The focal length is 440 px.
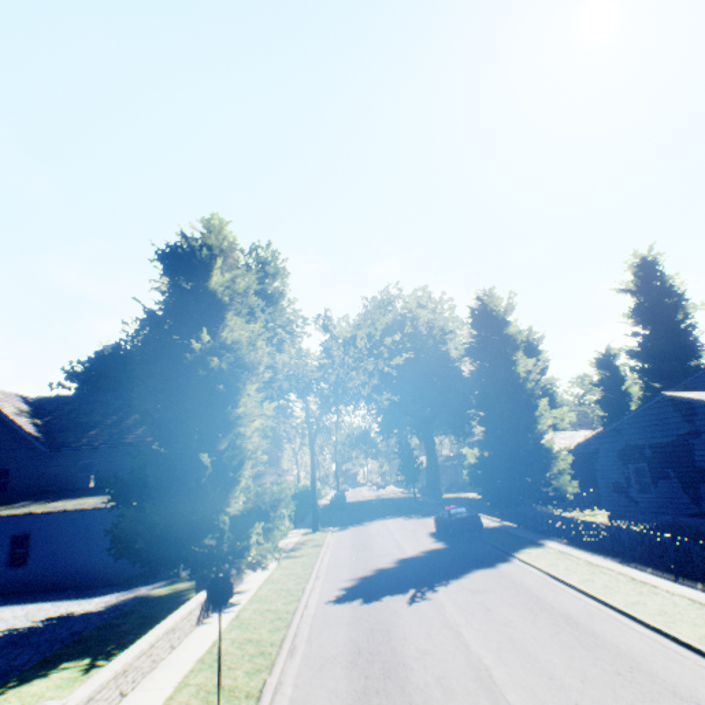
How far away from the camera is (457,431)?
6296 cm

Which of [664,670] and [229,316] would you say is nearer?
[664,670]

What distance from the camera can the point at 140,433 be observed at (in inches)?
1112

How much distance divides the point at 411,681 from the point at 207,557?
9.25 m

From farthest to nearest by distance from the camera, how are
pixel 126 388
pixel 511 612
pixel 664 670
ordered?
pixel 126 388 > pixel 511 612 > pixel 664 670

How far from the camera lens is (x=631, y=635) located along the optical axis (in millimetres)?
10021

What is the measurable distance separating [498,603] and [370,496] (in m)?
66.5

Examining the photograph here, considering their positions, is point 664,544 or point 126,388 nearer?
point 664,544

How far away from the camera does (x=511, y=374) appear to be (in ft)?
89.2

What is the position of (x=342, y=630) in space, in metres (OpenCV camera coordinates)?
(-0.25, 7.64, 12.07)

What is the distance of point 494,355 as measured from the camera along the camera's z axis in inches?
1154

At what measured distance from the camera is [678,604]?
37.5 ft

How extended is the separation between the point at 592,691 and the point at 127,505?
50.5ft

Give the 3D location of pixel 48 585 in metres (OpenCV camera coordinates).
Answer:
(-14.14, 10.89, 21.00)

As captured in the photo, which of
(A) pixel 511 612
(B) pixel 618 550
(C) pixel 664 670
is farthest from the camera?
(B) pixel 618 550

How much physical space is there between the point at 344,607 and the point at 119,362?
37.8 metres

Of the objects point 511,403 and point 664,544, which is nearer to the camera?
point 664,544

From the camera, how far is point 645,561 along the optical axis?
51.6ft

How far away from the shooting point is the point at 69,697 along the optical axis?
756 cm

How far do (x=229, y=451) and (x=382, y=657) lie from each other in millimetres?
10047

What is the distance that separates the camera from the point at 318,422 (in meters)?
34.0

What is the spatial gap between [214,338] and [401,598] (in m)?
12.6

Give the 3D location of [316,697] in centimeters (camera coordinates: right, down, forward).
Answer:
(-68, 669, 855)
